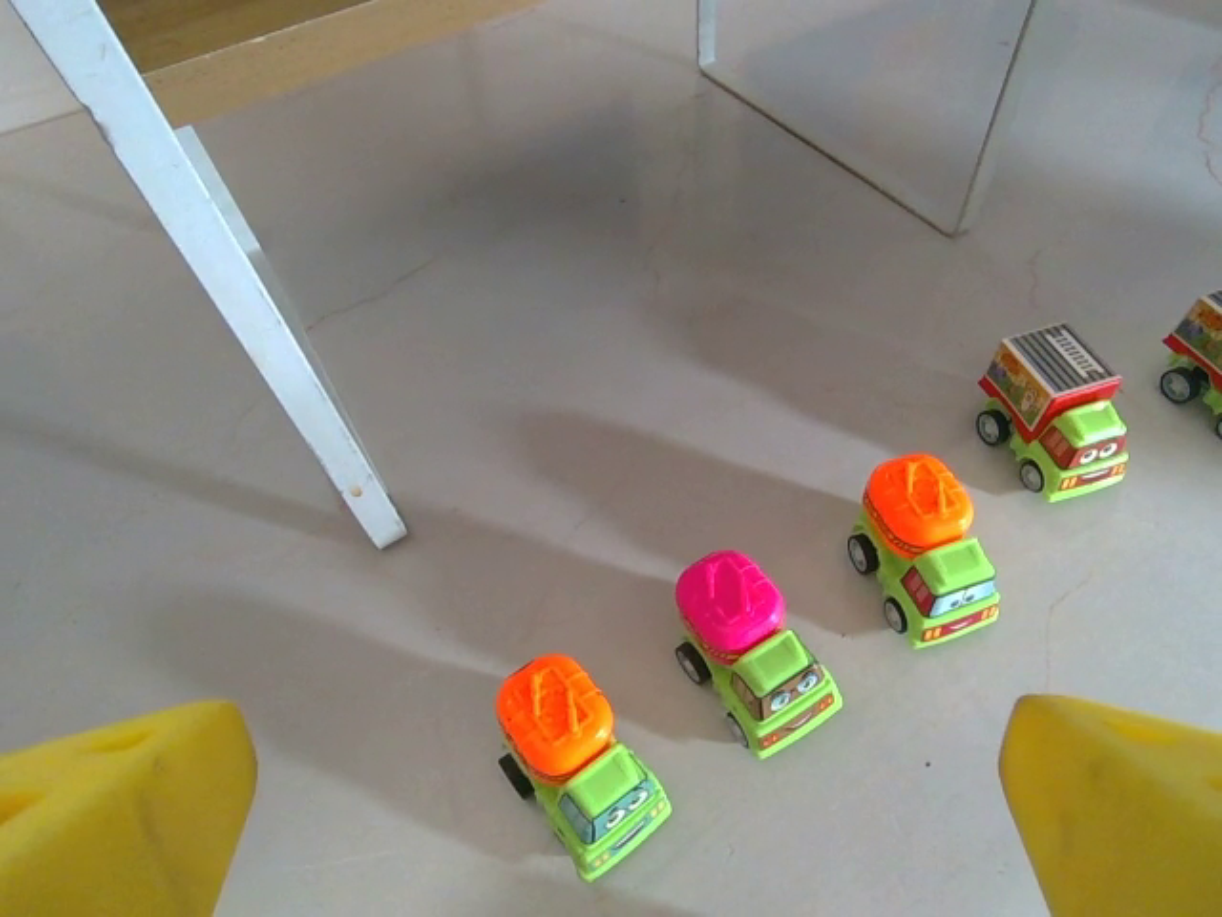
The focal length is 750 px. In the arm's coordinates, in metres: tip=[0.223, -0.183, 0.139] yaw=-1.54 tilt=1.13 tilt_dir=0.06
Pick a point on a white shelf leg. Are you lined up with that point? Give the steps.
White shelf leg: pixel (73, 33)
Where the gripper would land, going straight down: (652, 904)
Gap right in the picture ~ -0.092 m
Gap up in the picture ~ 0.106 m
Picture right, in the arm's axes = (cos(yaw), sin(yaw)) = (cos(-1.54), sin(-1.54)) = (0.031, -1.000)
Picture up, in the arm's axes = (-sin(yaw), cos(yaw)) = (1.000, 0.031)
Move = gap right * picture right + gap up * picture up = -0.092 * (0.031, -1.000) + 0.106 * (1.000, 0.031) = (0.103, 0.095) m
Goal = tip + move = (0.223, -0.183) + (0.103, 0.095) = (0.326, -0.088) m
Distance to move = sqrt(0.103**2 + 0.095**2) = 0.140 m
Lined up (within 0.02 m)? 0.140 >= 0.02, so no
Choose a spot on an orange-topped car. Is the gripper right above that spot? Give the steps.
Orange-topped car: pixel (909, 539)
Where the gripper would land, going straight down: (652, 904)
Gap right in the picture ~ 0.078 m
Gap up in the picture ~ 0.086 m
Picture right, in the arm's axes = (cos(yaw), sin(yaw)) = (cos(-1.54), sin(-1.54)) = (0.031, -1.000)
Picture up, in the arm's axes = (-sin(yaw), cos(yaw)) = (1.000, 0.031)
Move = gap right * picture right + gap up * picture up = 0.078 * (0.031, -1.000) + 0.086 * (1.000, 0.031) = (0.088, -0.075) m
Goal = tip + move = (0.223, -0.183) + (0.088, -0.075) = (0.311, -0.258) m
Distance to move = sqrt(0.088**2 + (-0.075)**2) = 0.116 m
Lined up (within 0.02 m)? 0.116 >= 0.02, so no
